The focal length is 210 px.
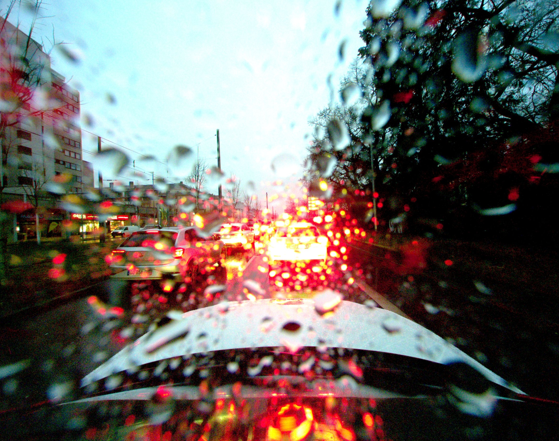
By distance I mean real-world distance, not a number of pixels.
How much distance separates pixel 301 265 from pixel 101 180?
22588 mm

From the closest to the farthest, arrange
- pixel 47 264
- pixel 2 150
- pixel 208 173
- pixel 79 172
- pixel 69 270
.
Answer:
pixel 2 150, pixel 69 270, pixel 47 264, pixel 208 173, pixel 79 172

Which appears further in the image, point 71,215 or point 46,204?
point 71,215

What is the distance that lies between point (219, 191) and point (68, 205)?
2874 cm

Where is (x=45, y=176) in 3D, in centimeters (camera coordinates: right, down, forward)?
(-4692, -839, 4127)

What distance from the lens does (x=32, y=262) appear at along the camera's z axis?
8.36 metres

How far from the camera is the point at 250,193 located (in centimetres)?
3458

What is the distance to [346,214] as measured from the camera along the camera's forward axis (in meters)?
20.1

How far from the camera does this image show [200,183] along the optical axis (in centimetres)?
1451

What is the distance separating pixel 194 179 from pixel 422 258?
517 inches

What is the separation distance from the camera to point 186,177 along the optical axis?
1435 cm

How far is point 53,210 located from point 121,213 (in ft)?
47.1

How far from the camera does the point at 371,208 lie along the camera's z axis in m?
14.9

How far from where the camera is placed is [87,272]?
602cm

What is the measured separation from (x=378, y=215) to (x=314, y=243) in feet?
31.8

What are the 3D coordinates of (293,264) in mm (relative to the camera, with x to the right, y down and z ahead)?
(288, 1260, 5913)

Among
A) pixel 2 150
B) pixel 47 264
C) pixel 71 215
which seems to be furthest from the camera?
pixel 71 215

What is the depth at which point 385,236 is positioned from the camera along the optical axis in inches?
378

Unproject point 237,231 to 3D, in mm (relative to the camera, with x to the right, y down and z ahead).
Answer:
(-2385, 605, 10749)

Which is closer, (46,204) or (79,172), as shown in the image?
(46,204)

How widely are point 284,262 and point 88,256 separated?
986cm

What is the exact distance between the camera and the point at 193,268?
197 inches

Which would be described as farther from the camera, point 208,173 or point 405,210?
point 208,173
